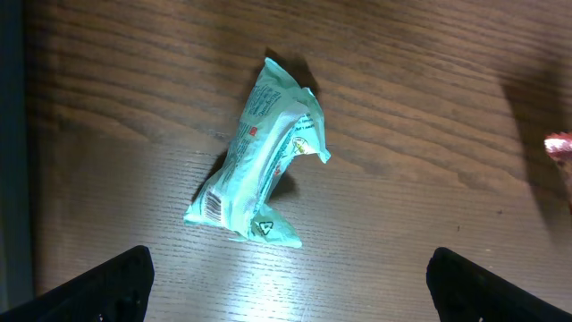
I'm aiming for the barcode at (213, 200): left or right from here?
left
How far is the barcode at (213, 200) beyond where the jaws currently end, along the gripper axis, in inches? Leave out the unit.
3
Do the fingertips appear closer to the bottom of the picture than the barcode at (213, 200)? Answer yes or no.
yes
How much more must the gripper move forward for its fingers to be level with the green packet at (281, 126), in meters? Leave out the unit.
0.09
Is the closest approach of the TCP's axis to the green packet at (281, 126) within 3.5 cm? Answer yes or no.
yes
